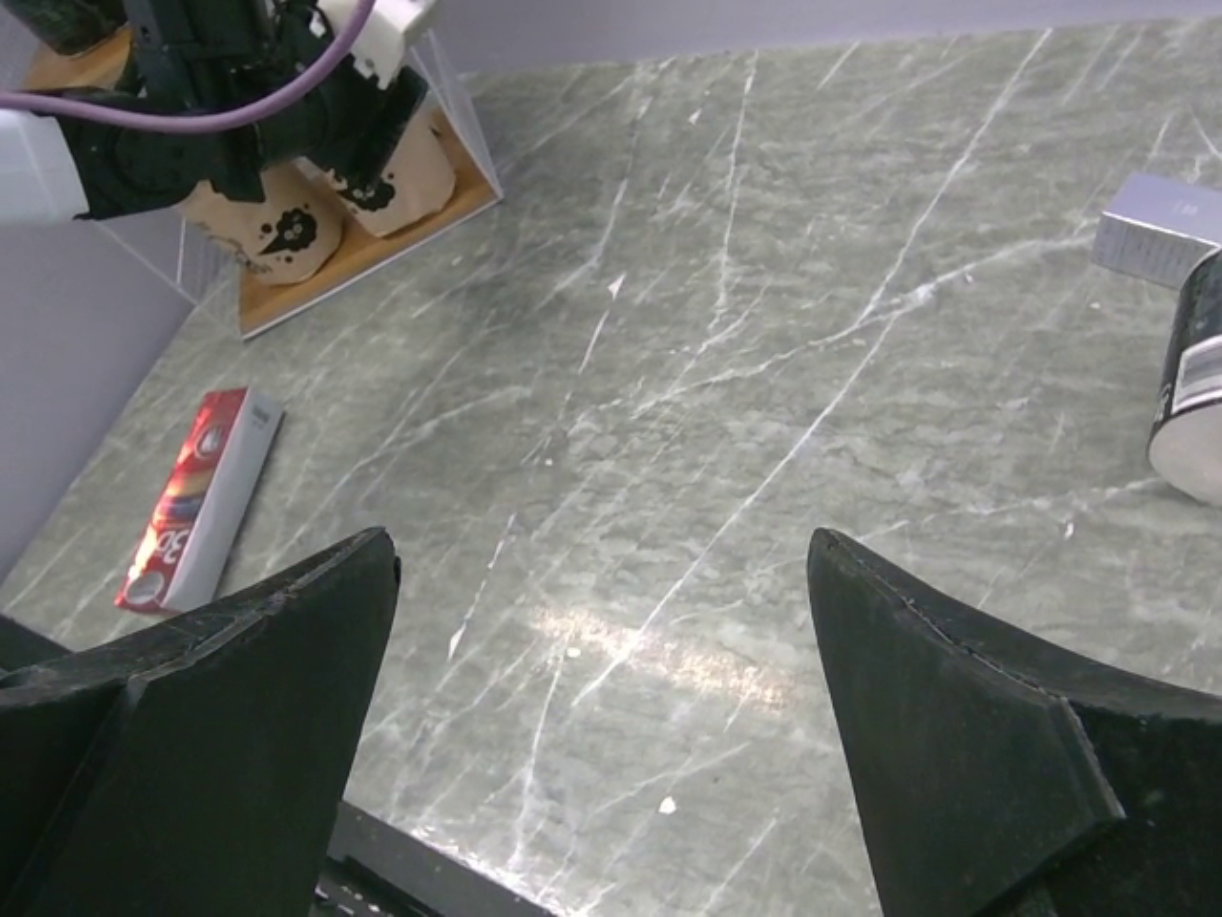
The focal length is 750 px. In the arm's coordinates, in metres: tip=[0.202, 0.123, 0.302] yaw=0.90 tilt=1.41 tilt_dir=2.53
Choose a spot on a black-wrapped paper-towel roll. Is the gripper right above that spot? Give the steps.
Black-wrapped paper-towel roll: at (1186, 438)
Spot straight below the gripper: (817, 759)
Gap right in the picture ≈ 0.194 m
Gap up in the picture ≈ 0.124 m
Picture right, in the arm's axes = (cos(yaw), sin(yaw)) = (cos(0.90), sin(0.90)) = (0.622, 0.783)
Picture up, in the arm's axes = (-sin(yaw), cos(yaw)) = (-0.783, 0.622)
Move = gap right × picture right + gap up × picture up = 0.194 × (0.622, 0.783) + 0.124 × (-0.783, 0.622) = (0.024, 0.229) m
New position = tip + move = (0.202, 0.123) + (0.024, 0.229) = (0.226, 0.352) m
Distance to move = √(0.024² + 0.229²) = 0.230 m
Lined up (within 0.02 m)? 0.230 ≥ 0.02, so no
